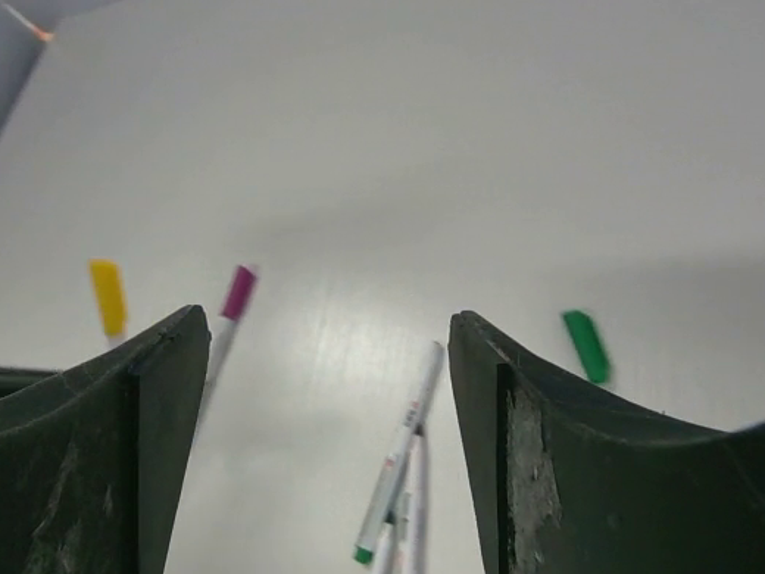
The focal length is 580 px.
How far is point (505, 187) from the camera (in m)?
0.383
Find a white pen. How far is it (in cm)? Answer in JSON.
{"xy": [390, 477], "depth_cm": 33.0}
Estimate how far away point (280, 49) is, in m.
0.553
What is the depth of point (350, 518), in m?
0.331
